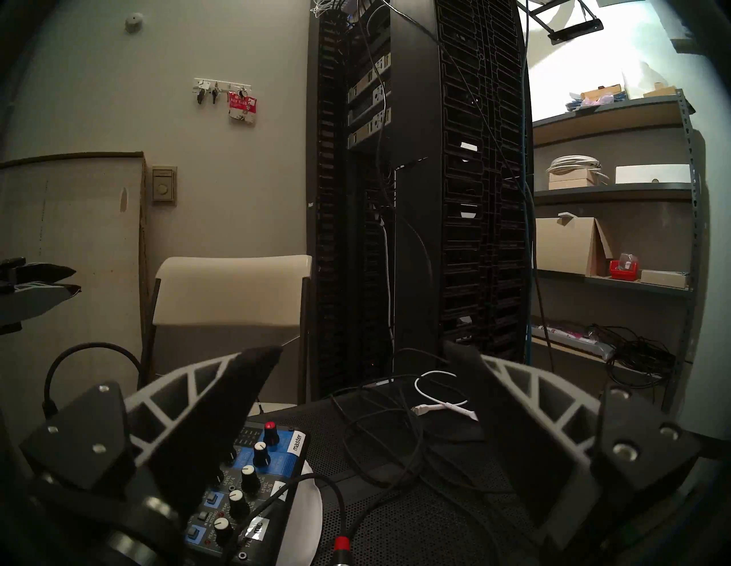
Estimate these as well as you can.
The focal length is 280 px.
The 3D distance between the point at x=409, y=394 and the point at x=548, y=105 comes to 179.3 centimetres.
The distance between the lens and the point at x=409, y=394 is 41.7 centimetres.
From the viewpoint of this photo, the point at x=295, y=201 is 114.8 centimetres away.
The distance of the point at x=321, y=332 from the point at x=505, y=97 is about 96.1 centimetres.
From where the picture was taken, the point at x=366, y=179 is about 112.1 centimetres away.
